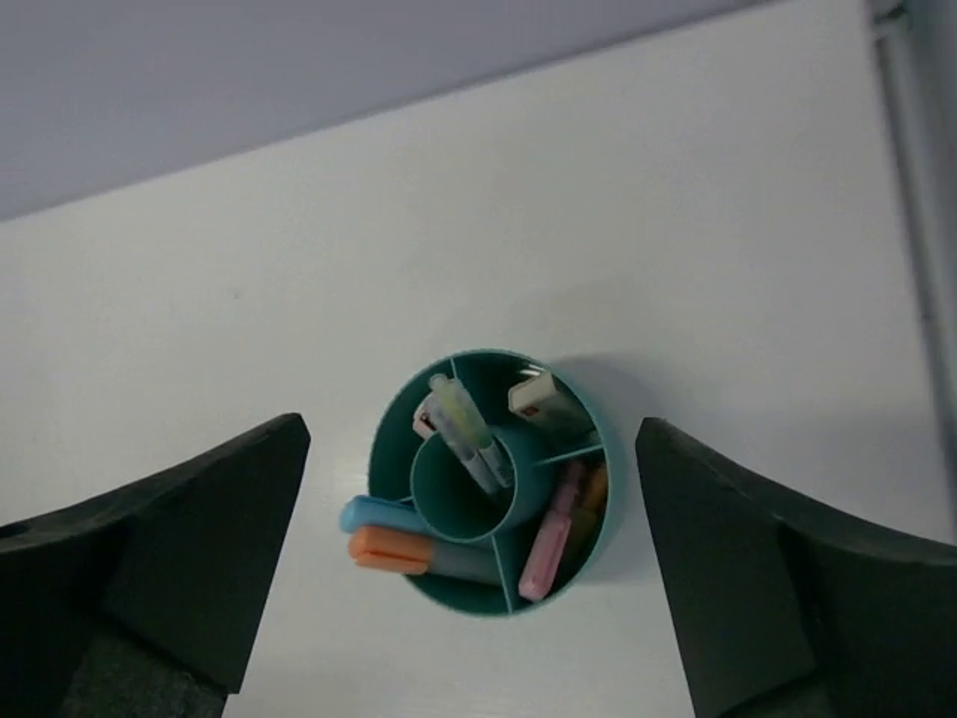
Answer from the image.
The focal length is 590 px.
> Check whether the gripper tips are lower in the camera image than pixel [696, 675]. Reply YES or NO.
NO.
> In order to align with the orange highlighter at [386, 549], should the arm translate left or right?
Left.
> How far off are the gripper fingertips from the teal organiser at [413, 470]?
7 inches.
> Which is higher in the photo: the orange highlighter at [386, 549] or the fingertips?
The fingertips.
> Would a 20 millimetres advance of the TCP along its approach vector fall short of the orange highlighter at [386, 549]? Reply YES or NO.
YES.
